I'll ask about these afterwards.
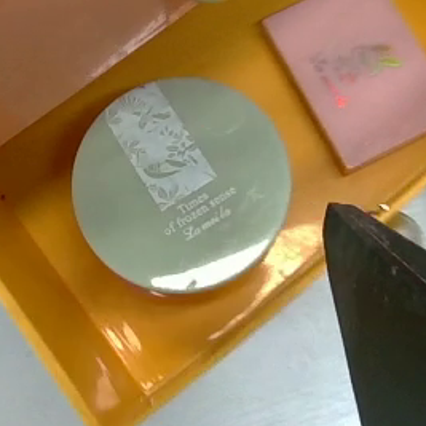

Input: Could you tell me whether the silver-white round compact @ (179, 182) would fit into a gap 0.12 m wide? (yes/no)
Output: Yes.
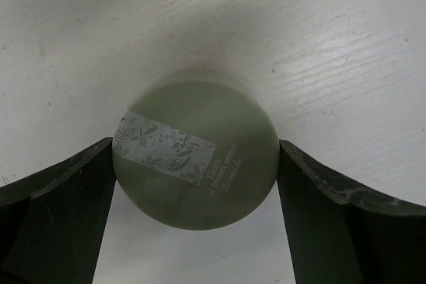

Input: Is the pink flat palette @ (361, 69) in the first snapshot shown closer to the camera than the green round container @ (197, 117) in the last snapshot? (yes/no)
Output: No.
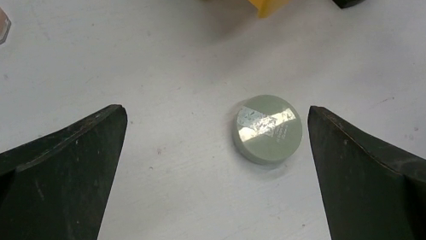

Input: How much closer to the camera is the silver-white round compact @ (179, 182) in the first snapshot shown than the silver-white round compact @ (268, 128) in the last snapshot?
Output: 0.157 m.
